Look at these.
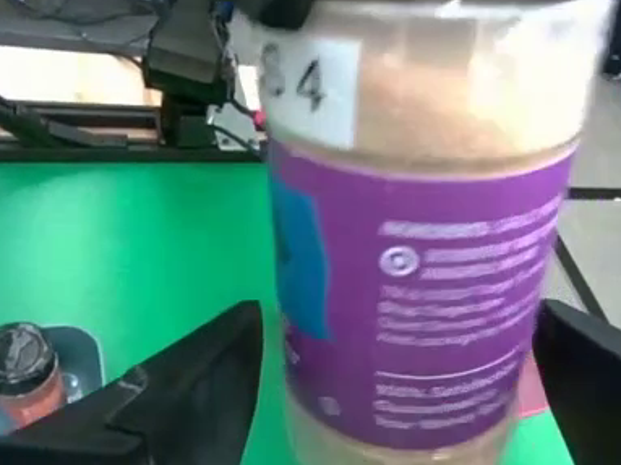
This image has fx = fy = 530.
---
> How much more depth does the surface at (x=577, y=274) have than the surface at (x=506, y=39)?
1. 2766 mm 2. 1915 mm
2
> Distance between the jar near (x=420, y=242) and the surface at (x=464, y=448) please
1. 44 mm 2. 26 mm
1
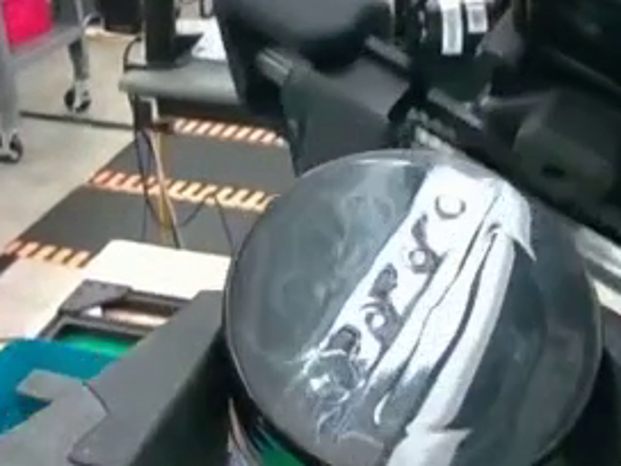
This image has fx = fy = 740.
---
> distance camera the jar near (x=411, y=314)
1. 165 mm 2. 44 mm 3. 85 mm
3
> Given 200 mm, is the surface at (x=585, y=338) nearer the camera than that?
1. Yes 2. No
1
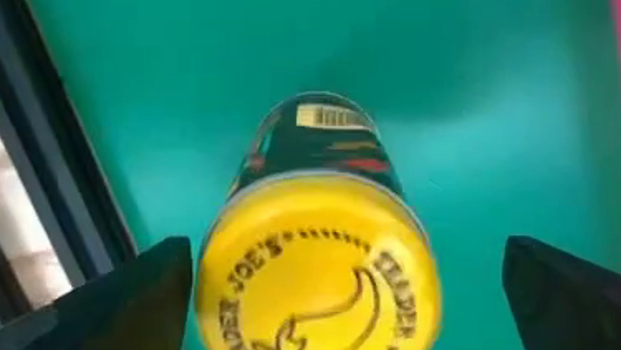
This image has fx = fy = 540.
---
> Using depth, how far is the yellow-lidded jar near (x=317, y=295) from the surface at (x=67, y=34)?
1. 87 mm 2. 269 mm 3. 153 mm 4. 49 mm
3
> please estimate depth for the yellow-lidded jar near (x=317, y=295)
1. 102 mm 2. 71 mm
1
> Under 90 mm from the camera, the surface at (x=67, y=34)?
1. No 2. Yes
1
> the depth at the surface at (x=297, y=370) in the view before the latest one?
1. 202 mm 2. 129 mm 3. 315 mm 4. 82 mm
4
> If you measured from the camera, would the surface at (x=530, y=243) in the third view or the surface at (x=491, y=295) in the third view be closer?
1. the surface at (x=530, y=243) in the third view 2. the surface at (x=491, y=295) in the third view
1
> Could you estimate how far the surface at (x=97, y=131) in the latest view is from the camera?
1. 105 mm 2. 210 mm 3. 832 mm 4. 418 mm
2
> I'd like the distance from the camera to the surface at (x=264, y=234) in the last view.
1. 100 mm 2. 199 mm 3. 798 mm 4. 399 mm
1
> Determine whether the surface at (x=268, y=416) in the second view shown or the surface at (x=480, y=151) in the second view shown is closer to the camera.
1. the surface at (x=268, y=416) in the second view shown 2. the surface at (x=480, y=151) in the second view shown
1
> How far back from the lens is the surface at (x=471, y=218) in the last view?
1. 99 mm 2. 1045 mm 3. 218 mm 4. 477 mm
3
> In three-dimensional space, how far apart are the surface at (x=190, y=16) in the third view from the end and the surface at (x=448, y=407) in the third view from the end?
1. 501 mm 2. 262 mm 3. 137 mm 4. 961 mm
1
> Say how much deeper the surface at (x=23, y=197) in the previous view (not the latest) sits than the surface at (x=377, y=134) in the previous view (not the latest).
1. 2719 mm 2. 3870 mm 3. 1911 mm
1
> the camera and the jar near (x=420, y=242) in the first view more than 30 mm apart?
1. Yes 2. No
1
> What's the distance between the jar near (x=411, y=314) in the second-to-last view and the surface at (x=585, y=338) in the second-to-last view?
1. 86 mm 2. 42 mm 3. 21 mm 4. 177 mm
3
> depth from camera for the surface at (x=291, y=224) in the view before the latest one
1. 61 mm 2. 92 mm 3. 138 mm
2
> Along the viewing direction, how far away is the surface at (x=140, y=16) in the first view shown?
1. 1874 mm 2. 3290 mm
1
